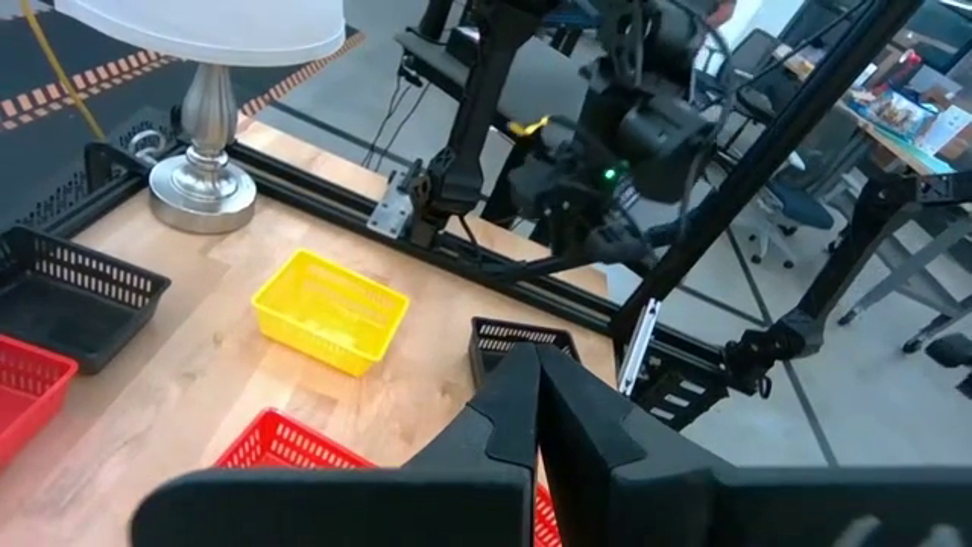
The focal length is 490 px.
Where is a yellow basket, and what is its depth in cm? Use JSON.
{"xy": [328, 312], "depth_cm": 62.0}
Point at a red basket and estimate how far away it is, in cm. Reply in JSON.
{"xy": [278, 441], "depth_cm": 46.2}
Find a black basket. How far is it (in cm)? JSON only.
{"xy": [497, 335], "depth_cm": 67.4}
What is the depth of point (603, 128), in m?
0.430
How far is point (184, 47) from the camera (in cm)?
41.6
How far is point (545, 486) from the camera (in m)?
0.502
